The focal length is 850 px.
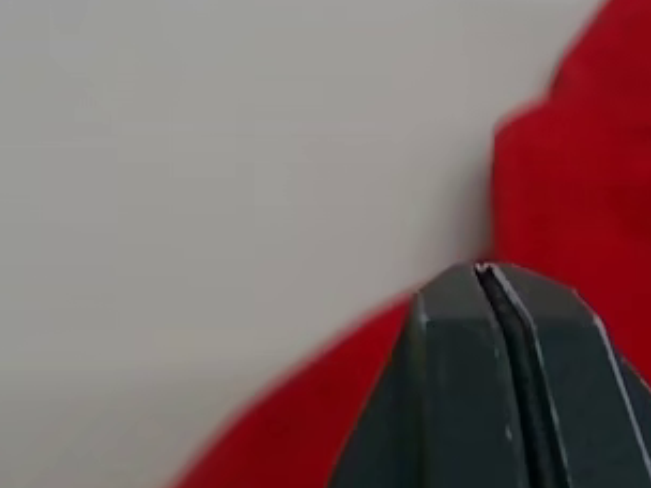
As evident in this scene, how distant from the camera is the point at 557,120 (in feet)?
0.681

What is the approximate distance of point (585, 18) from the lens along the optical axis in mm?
303

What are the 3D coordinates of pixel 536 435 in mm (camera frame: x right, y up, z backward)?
(16, -15, -64)

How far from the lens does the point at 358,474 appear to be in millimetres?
66

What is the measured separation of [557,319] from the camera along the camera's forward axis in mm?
74

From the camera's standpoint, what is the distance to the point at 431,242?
0.188m

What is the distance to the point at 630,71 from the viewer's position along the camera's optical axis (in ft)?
0.807

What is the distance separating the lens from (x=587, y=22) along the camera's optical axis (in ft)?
0.920

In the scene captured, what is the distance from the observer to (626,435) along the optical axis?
0.209 feet

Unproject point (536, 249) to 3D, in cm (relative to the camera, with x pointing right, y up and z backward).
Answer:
(4.2, -0.1, -16.7)

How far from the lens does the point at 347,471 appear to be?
66mm
